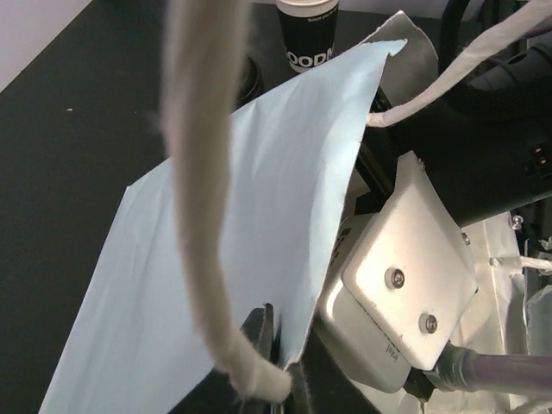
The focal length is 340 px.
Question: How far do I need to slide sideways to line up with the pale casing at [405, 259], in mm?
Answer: Right: 36 mm

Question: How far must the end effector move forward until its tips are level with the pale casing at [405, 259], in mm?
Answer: 9 mm

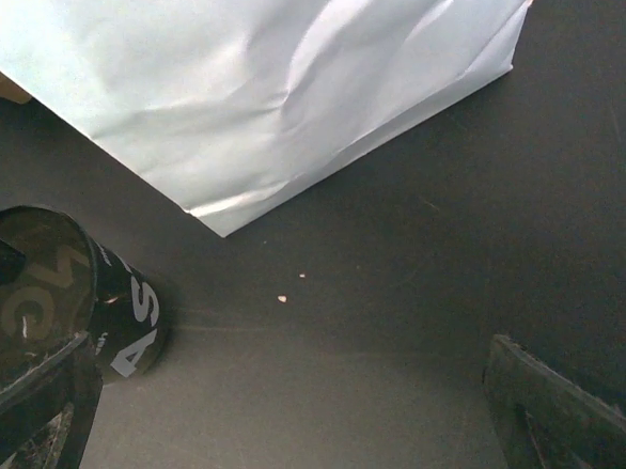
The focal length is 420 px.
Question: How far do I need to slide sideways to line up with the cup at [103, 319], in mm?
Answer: Left: 76 mm

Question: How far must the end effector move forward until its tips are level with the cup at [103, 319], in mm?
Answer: 62 mm

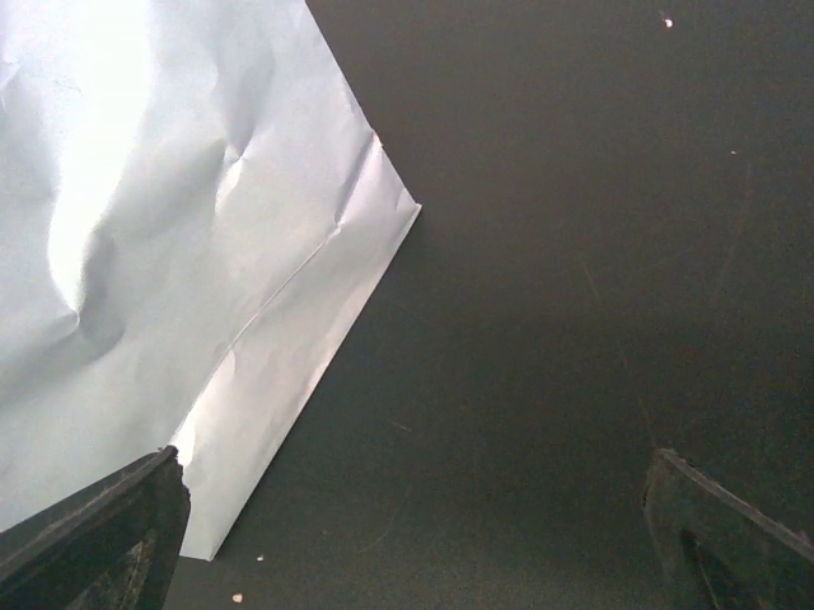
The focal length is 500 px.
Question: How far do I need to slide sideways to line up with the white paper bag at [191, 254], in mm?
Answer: Left: 78 mm

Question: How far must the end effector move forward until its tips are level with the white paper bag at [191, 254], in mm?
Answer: 90 mm

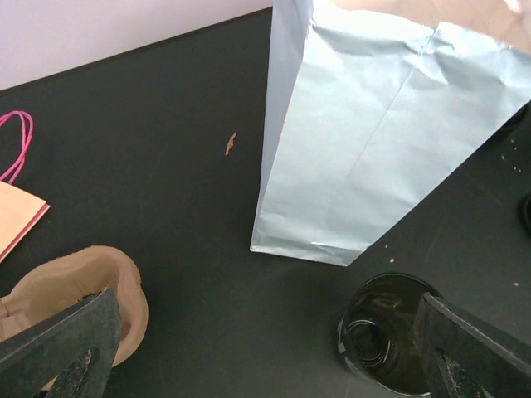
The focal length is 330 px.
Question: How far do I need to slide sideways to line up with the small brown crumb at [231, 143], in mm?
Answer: Left: 53 mm

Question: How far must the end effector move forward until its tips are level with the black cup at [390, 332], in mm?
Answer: 160 mm

